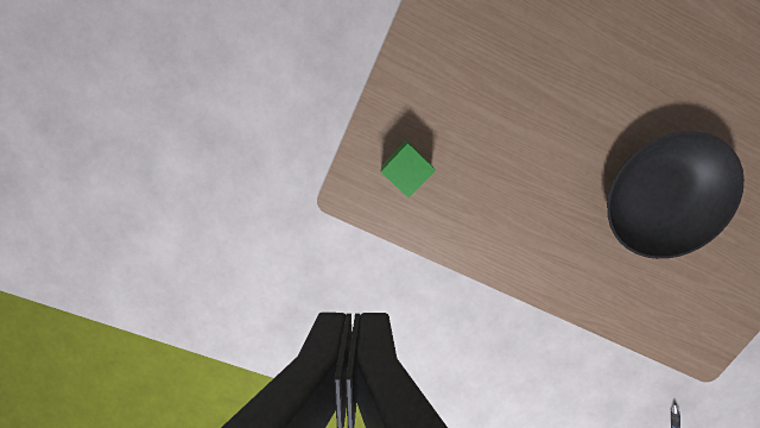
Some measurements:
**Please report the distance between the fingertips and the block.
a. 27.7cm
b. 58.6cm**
a.

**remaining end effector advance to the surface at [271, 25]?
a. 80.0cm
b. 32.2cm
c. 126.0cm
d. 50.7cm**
b.

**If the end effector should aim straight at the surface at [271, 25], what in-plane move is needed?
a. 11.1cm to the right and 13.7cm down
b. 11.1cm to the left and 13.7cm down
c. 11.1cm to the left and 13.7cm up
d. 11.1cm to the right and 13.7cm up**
c.

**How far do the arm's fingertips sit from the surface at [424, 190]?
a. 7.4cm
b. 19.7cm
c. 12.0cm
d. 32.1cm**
d.

